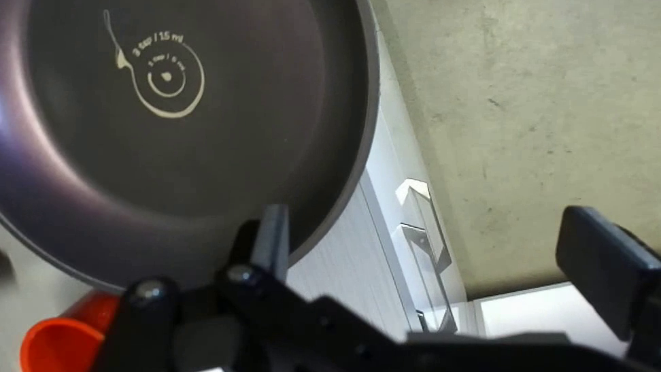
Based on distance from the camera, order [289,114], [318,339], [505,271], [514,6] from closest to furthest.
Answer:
1. [318,339]
2. [289,114]
3. [514,6]
4. [505,271]

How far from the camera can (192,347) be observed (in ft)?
0.365

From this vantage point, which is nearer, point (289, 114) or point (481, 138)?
point (289, 114)

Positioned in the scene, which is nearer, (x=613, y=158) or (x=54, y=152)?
(x=54, y=152)

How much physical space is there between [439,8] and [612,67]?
0.424 m

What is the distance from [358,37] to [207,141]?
14.6cm

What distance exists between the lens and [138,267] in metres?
0.372

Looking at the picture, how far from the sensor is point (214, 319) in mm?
111

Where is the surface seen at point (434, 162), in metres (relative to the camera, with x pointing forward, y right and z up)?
(1.328, 0.277, 0.062)

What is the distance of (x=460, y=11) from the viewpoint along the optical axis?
119.7 cm

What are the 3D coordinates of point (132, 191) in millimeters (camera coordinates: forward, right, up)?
(391, -155, -4)

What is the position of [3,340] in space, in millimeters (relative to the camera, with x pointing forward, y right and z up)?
(481, -312, -147)

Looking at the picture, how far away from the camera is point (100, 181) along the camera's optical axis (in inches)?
15.46

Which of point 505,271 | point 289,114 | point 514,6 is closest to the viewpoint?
point 289,114

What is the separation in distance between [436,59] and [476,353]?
4.015 feet

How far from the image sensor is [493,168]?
1.300m

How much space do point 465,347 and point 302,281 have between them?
0.967ft

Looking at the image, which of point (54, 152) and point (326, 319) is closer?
point (326, 319)

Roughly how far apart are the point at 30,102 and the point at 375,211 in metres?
0.272

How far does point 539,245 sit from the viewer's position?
1.332 m

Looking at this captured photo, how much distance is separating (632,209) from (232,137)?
1.214 meters

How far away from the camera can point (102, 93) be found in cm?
37.1

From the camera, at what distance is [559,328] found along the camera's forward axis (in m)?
1.235
